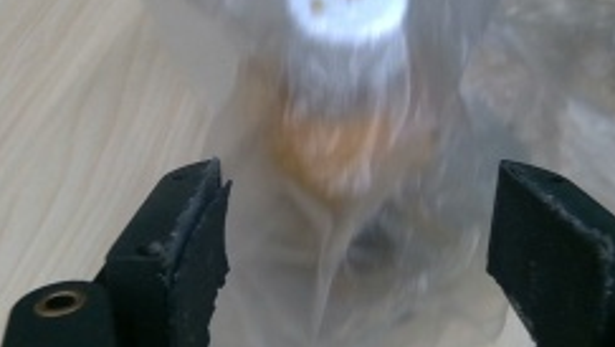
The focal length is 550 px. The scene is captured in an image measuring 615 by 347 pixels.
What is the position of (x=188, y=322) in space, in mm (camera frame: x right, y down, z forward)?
(-17, 21, 78)

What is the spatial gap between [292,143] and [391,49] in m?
0.037

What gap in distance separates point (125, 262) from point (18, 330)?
1.4cm

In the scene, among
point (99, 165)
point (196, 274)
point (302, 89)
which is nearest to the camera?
point (196, 274)

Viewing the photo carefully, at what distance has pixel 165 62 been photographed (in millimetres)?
335

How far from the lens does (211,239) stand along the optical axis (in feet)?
0.290

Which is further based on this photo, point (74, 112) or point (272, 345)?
point (74, 112)

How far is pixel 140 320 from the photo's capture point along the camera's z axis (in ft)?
0.235

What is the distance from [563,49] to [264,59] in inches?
9.61

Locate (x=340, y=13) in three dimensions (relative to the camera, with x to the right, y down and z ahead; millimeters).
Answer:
(8, -37, 127)

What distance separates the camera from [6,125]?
315 mm

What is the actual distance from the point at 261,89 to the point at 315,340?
146 millimetres

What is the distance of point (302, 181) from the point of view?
0.155 meters

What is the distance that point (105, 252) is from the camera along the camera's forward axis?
0.903 ft

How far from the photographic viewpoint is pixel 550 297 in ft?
0.276

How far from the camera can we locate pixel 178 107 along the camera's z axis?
12.52 inches

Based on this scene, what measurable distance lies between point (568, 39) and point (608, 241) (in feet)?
0.937

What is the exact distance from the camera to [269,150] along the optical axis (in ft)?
0.515

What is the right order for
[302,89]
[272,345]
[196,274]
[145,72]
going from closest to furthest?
[196,274]
[302,89]
[272,345]
[145,72]

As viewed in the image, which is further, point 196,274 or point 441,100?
point 441,100

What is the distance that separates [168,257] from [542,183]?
6.1cm

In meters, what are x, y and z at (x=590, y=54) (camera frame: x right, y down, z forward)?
(0.165, -0.069, 0.317)

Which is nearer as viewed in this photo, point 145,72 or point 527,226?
point 527,226
